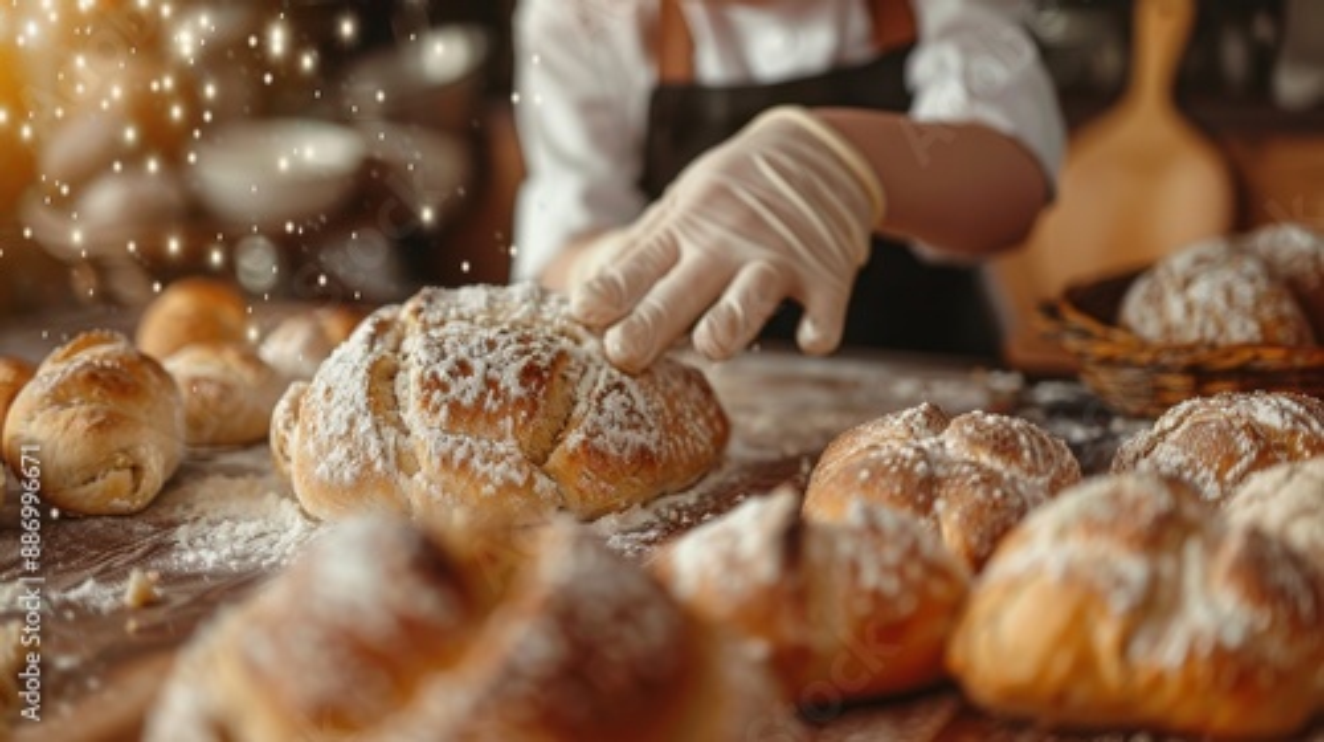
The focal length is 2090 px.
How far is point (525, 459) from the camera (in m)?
0.953
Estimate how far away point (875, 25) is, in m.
1.398
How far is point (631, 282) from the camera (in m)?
1.049
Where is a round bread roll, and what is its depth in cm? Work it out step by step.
Pixel: (491, 417)
Edges: (279, 412), (724, 417)
Size in the image = sqrt((724 - 279)^2 + (417 - 412)^2) = 445 px
True size ≈ 20.5 cm
Depth = focal length * true size / size in the image = 2090 * 20.5 / 445 = 96.3 cm
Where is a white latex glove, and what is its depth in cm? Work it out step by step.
Pixel: (740, 245)
Edges: (607, 332), (867, 165)
Size in the image = sqrt((867 - 607)^2 + (332 - 165)^2) = 309 px
True size ≈ 16.1 cm
Depth = focal length * true size / size in the image = 2090 * 16.1 / 309 = 108.9 cm
